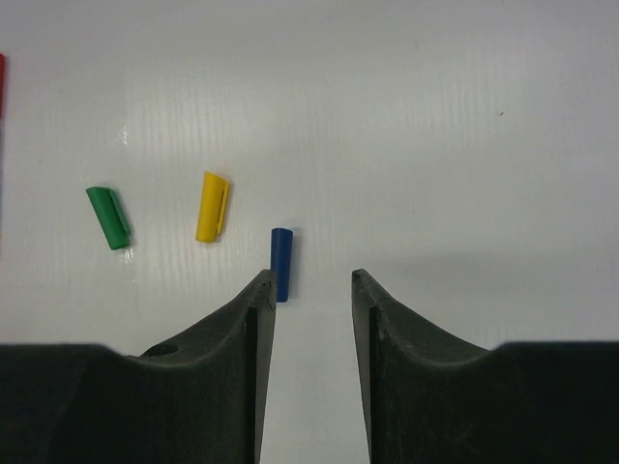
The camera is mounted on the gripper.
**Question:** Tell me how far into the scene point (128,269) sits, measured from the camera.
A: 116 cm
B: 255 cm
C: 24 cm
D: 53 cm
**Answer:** C: 24 cm

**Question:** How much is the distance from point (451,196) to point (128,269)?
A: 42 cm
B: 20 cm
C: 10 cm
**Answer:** B: 20 cm

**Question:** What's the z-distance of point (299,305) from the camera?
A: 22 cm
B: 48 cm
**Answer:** A: 22 cm

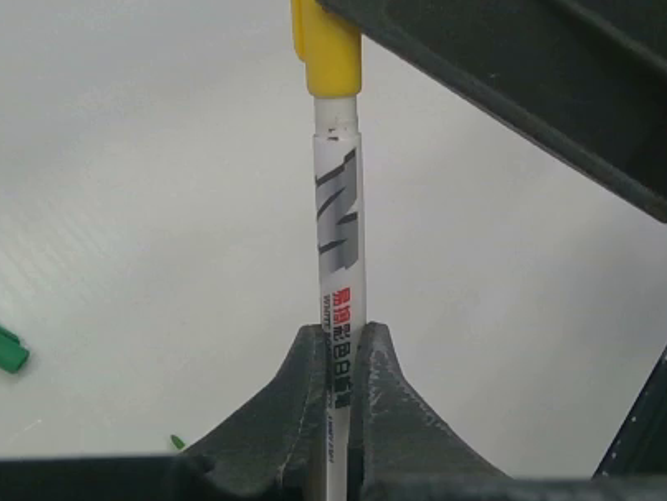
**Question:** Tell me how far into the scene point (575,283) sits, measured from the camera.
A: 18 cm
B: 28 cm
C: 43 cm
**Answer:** C: 43 cm

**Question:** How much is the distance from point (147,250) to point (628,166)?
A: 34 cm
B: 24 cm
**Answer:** B: 24 cm

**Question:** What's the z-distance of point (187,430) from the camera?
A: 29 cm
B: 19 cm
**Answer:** A: 29 cm

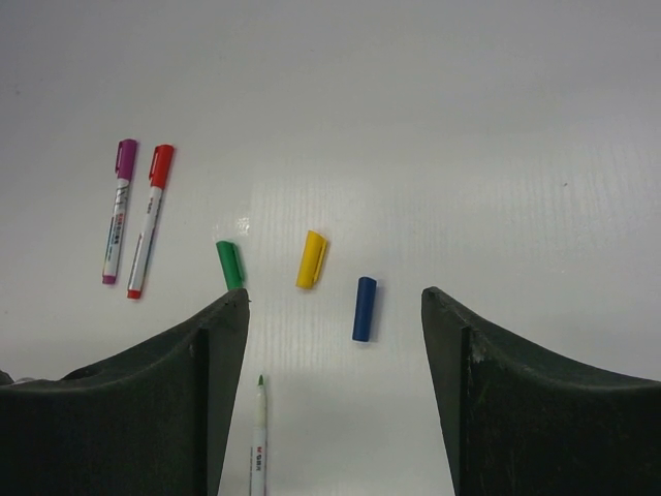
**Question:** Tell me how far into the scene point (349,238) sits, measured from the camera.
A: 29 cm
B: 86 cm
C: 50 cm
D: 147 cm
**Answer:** A: 29 cm

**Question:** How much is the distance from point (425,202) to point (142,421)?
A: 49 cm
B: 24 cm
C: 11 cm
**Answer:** B: 24 cm

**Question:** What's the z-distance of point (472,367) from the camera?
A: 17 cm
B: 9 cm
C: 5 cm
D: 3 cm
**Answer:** B: 9 cm

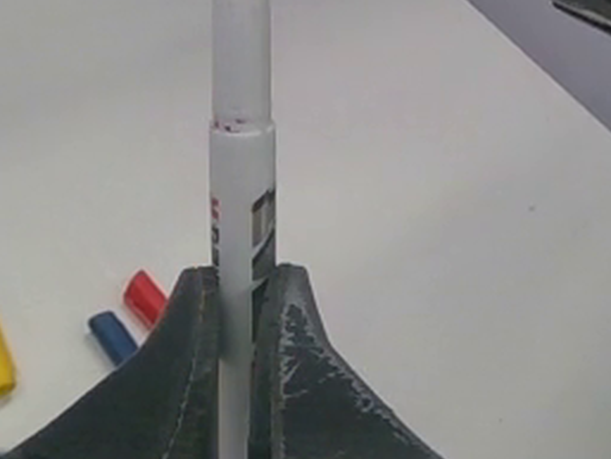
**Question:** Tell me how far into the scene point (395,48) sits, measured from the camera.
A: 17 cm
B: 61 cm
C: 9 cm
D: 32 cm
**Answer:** B: 61 cm

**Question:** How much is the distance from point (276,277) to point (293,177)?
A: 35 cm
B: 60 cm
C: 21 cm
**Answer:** A: 35 cm

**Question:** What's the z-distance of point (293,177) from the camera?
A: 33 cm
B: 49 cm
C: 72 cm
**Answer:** B: 49 cm

